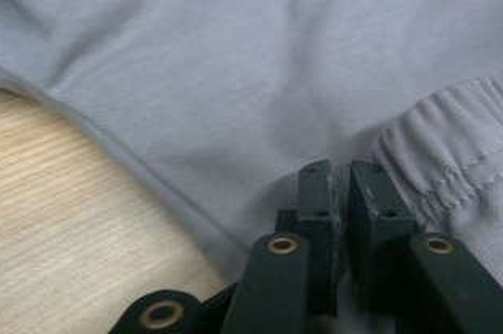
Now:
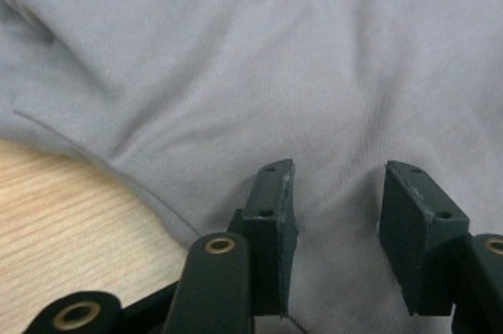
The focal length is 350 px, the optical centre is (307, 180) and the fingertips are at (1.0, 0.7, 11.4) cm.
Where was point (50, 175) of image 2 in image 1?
[4, 121]
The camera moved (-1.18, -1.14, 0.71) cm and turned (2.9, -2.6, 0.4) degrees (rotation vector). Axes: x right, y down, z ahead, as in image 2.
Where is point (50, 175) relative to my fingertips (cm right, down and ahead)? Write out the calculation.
Match in image 1: (4, 121)
Lens distortion: small
Without the rotation = (4, 121) rotated by (-2.9, 2.6, -0.4) degrees = (32, 143)
Parallax in y = 143 - 175 = -32 px
Pixels from centre = 143 - 180 = -37 px
Depth = (focal length * move down - pixels from centre * move ahead) / parallax = (350 * (-1.14) - (-37) * 0.71) / (-32) = (-399 - (-26.27)) / (-32) = -372.73 / (-32) = 11.6 cm
Right of the camera = (x - centre x) * depth / focal length = (50 - 307) * 11.6 / 350 = -8.5 cm
Down from the camera = (y - centre y) * depth / focal length = (175 - 180) * 11.6 / 350 = -0.2 cm
Offset = (right, down, depth) - fingertips = (-8.5, -0.2, 11.6) - (1.0, 0.7, 11.4) = (-9.5, -0.9, 0.2) cm
Between the fingers? no
